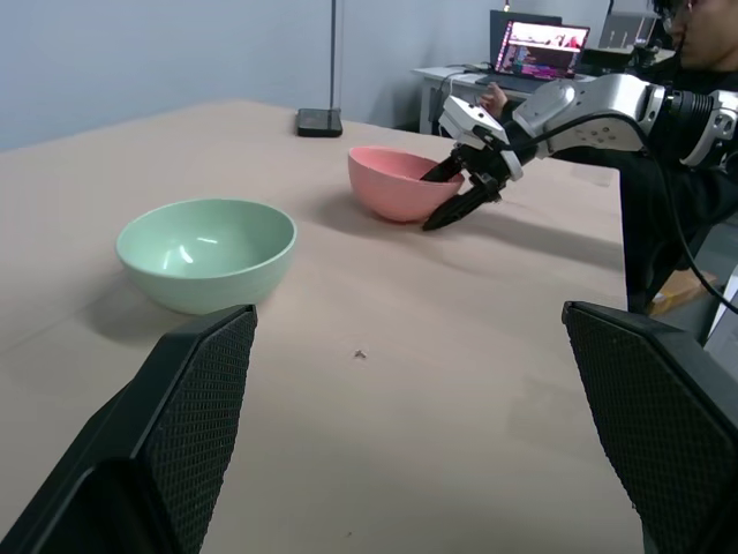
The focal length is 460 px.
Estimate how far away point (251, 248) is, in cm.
38.9
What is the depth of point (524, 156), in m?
0.446
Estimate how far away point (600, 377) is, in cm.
8.8
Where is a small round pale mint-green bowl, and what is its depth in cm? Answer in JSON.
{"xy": [201, 256], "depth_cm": 38.7}
